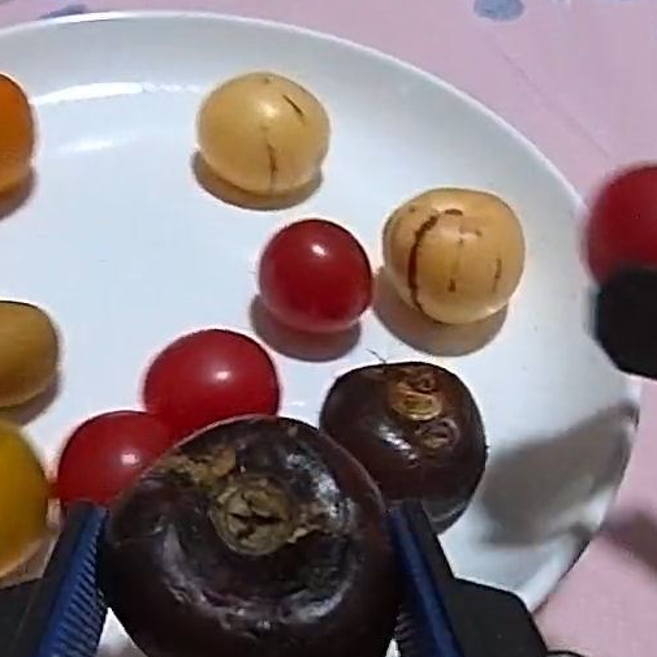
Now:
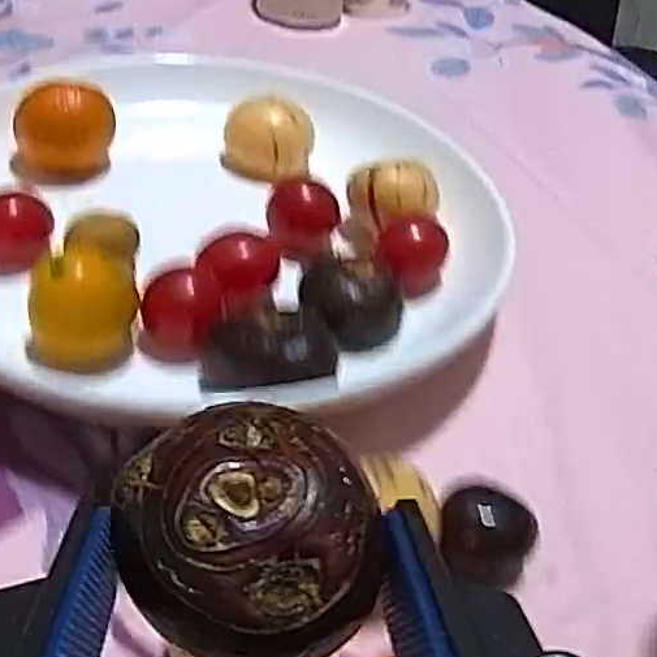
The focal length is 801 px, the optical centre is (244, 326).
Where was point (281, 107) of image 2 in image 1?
[279, 91]
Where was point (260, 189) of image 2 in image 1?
[252, 220]
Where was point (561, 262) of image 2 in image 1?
out of view
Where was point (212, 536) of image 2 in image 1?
moved
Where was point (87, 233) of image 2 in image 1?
out of view
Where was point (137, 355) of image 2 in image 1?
hidden
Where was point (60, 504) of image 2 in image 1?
out of view
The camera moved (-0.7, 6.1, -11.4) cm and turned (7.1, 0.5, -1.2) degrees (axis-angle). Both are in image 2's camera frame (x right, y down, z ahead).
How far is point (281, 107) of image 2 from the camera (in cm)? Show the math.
In image 1: (279, 91)
Lens distortion: too large to triangulate
Estimated depth ≈ 36.4 cm
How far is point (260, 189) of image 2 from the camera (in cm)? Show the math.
In image 1: (252, 220)
Lens distortion: small
Corrected for the turn = (252, 220) rotated by (-7.1, -0.5, 1.2) degrees = (246, 320)
Shift in y = 320 − 189 = 131 px
Pixels from centre = 320 − 326 = -6 px
Depth = (focal length × move down − pixels from centre × move ahead) ÷ shift = (801 × 6.1 − (-6) × (-11.4)) ÷ 131 = (4886.1 − 68.4) ÷ 131 = 4817.7 ÷ 131 = 36.8 cm
